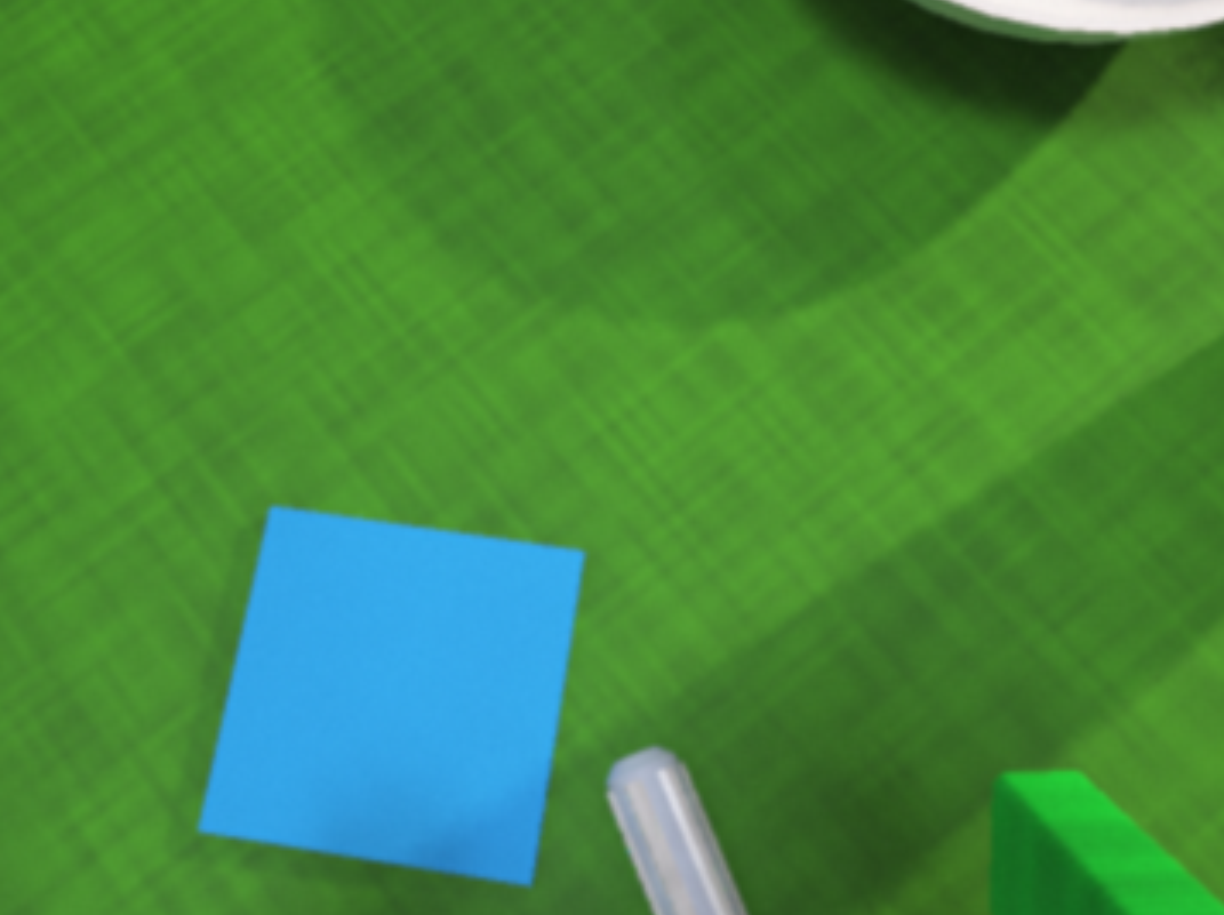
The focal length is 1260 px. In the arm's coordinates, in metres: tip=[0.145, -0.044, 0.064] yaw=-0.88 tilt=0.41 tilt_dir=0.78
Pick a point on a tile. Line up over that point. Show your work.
Tile: pixel (396, 693)
Where the gripper would land: (559, 838)
Offset right in the image ≈ -0.034 m
Offset up in the image ≈ 0.031 m
Image right, in the arm's axes = (cos(yaw), sin(yaw)) = (cos(-0.88), sin(-0.88)) = (0.637, -0.771)
Image up, in the arm's axes = (-sin(yaw), cos(yaw)) = (0.771, 0.637)
Move = offset right × image right + offset up × image up = -0.034 × (0.637, -0.771) + 0.031 × (0.771, 0.637) = (0.002, 0.046) m
New position = tip + move = (0.145, -0.044) + (0.002, 0.046) = (0.147, 0.002) m
Length of the move = √(0.002² + 0.046²) = 0.046 m
Already lined up (within 0.02 m)? 0.046 ≥ 0.02, so no
